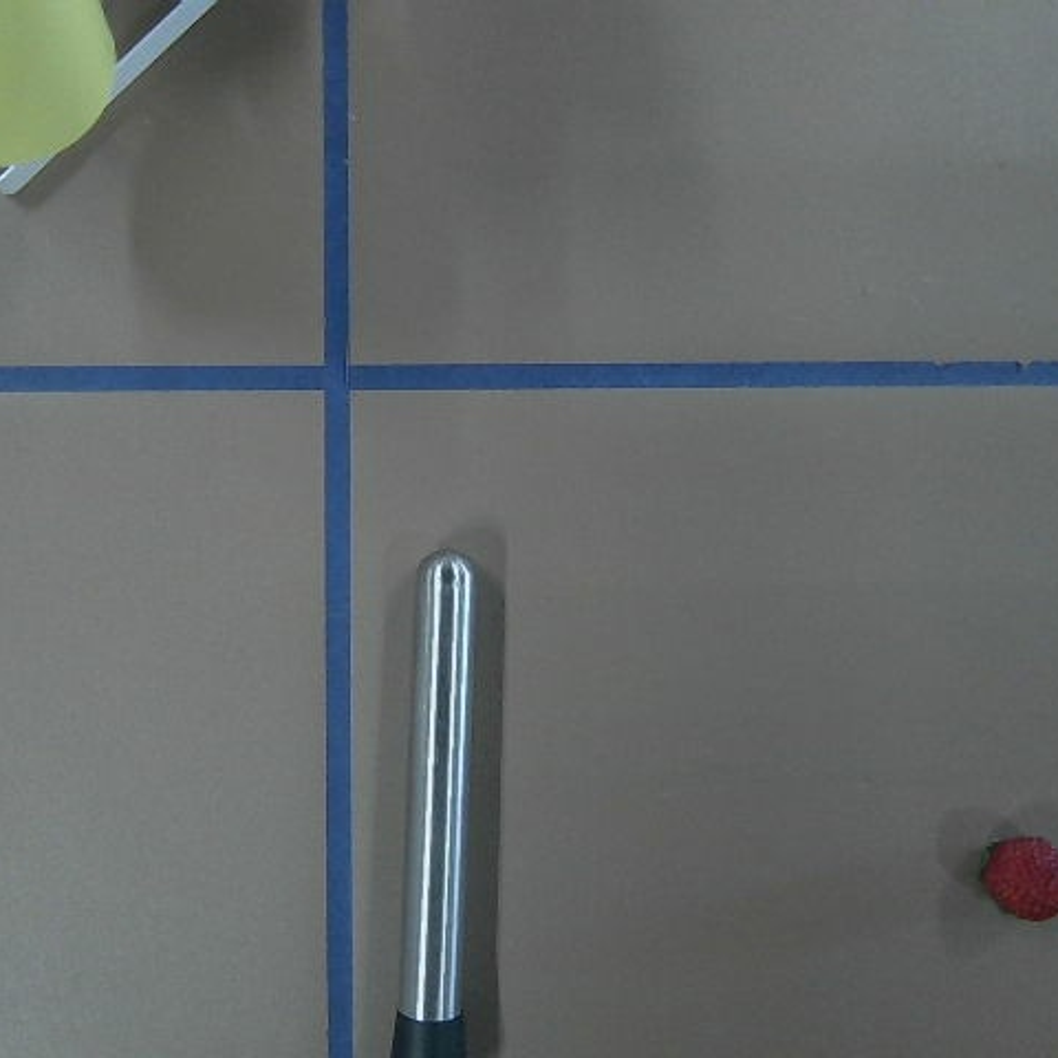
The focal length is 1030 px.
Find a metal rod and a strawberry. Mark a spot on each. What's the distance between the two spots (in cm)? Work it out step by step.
Metal rod: pixel (435, 880), depth ≈ 38.1 cm
Strawberry: pixel (1028, 876), depth ≈ 37.3 cm
Difference across the image ≈ 21.6 cm
Depth difference = 38.1 - 37.3 = 0.8 cm
Straight-line distance = sqrt(difference across the image^2 + depth difference^2) = sqrt(21.6^2 + 0.8^2) = 21.6 cm
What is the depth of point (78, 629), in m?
0.400
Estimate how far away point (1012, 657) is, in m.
0.397
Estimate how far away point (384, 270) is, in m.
0.398
